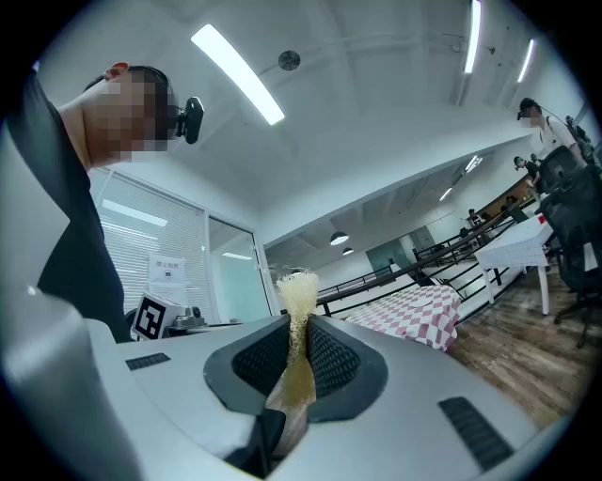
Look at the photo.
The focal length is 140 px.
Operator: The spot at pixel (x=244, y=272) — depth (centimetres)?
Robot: Approx. 186.2 centimetres.
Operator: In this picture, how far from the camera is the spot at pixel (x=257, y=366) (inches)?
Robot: Approx. 2.4 inches.
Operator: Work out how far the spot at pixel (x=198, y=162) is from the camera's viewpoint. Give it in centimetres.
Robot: Approx. 165.6 centimetres.
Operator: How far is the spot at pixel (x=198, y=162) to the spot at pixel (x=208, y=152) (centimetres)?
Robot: Approx. 37.0 centimetres.
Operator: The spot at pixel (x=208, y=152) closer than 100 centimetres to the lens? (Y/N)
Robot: N.
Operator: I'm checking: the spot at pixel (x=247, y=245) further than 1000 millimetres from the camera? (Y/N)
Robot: Y.
